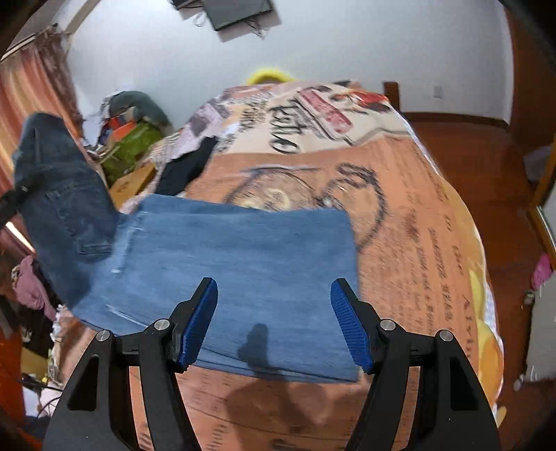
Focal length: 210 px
camera-to-surface at (204,371) distance (centimetres): 14.3
the surface at (132,323) observed depth (centimetres): 17.5
the surface at (348,268) depth (centimetres): 18.3
